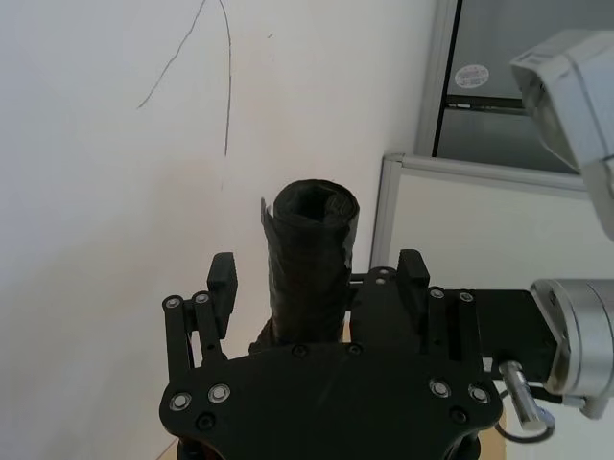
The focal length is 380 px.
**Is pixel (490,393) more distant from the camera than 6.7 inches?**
No.

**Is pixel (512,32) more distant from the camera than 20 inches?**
Yes.

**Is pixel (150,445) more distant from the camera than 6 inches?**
Yes.

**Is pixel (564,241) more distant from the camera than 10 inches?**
Yes.

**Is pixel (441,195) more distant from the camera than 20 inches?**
Yes.

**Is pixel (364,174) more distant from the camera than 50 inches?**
No.

